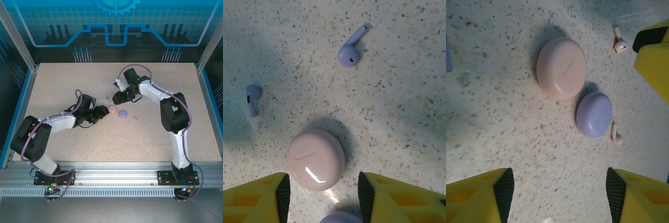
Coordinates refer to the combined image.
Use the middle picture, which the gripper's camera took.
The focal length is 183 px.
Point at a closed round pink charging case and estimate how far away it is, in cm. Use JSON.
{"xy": [316, 159], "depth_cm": 13.7}
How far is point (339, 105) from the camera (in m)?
0.150
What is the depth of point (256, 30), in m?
0.190
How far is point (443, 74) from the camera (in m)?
0.118
